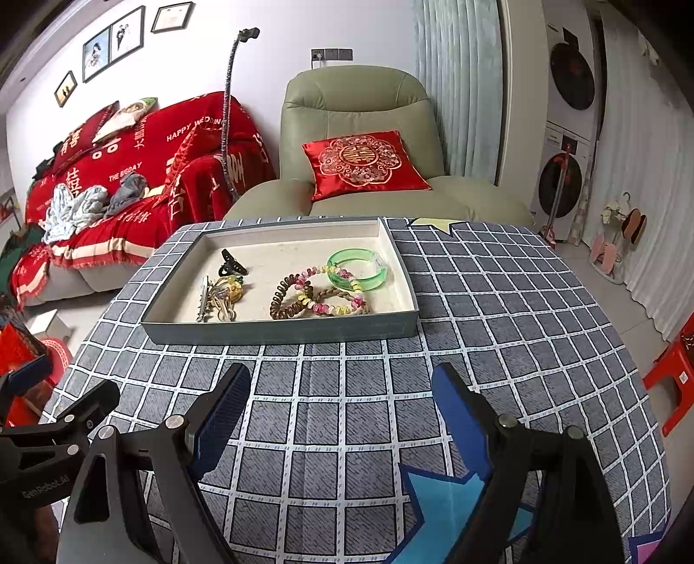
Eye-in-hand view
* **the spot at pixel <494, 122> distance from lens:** 32 inches.
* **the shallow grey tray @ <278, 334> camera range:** 9 inches.
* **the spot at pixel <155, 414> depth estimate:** 7 inches.
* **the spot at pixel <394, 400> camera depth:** 8 inches.
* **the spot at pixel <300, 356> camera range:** 9 inches.
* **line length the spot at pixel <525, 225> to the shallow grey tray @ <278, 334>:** 32 inches.
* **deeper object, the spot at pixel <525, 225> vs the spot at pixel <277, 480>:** The spot at pixel <525, 225>.
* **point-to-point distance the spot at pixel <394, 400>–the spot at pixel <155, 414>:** 9 inches.
